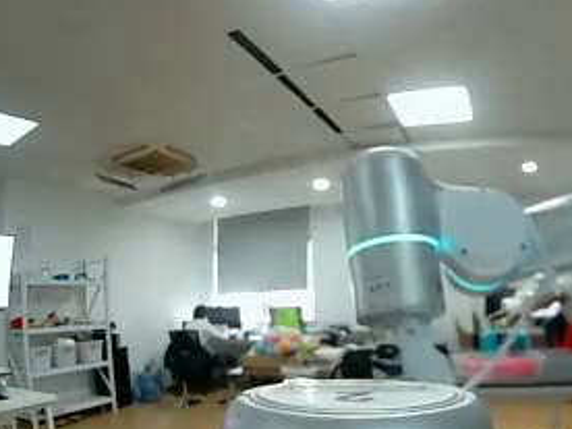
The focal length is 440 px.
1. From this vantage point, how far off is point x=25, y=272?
about 151.5 inches
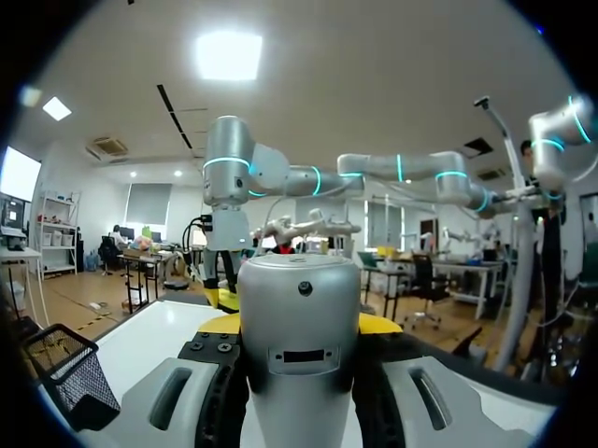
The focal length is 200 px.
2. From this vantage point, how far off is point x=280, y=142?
about 121.3 inches
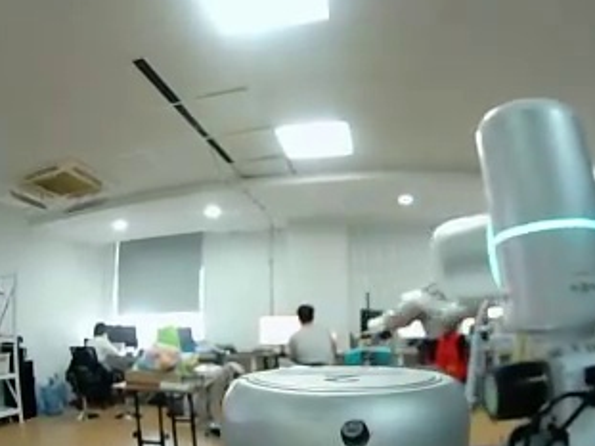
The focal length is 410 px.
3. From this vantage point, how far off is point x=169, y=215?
about 195.7 inches
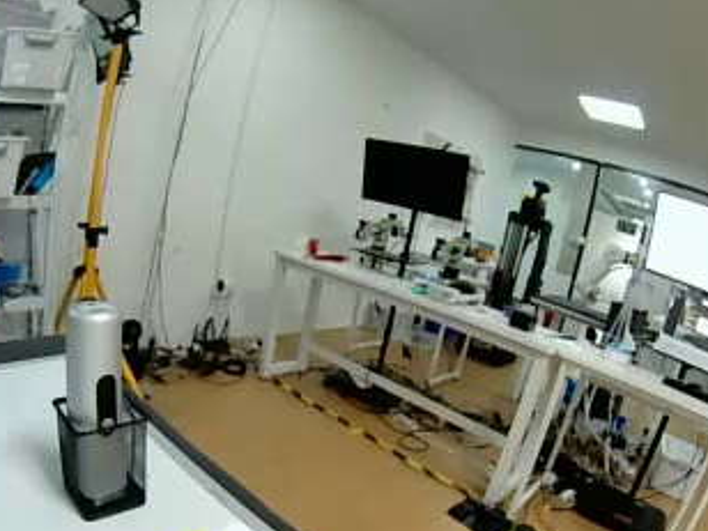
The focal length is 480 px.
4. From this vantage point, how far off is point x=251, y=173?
about 121.5 inches
